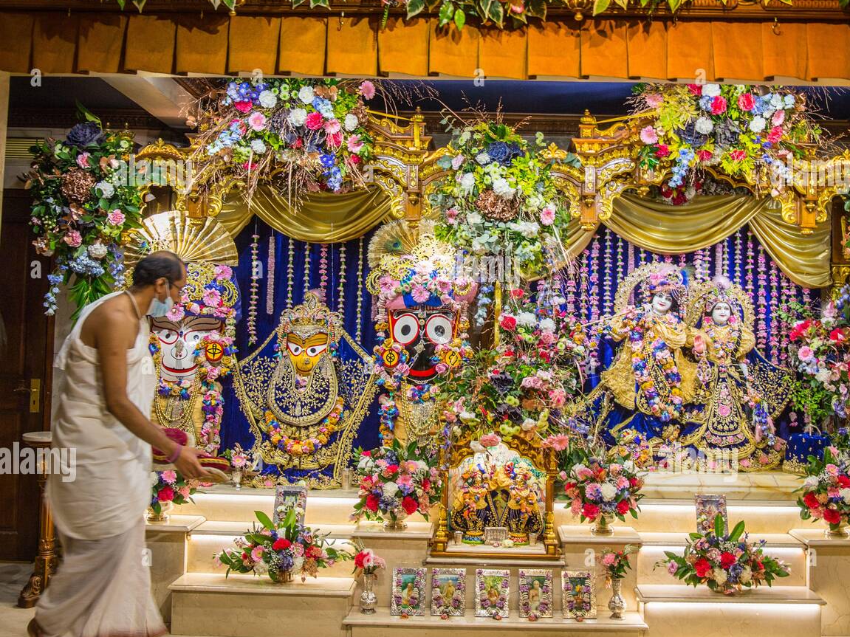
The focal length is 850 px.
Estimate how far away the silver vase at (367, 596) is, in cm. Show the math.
Opposite edges: (368, 573), (368, 614)
Physical span: about 26.1 cm
Span in the image = 614 - 573 = 41 px
Depth = focal length * physical span / span in the image = 850 * 26.1 / 41 = 541.1 cm
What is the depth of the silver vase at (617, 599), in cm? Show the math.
Opposite edges: (617, 578), (617, 619)
Physical span: about 26.1 cm
Span in the image = 619 - 578 = 41 px
Depth = focal length * physical span / span in the image = 850 * 26.1 / 41 = 541.1 cm
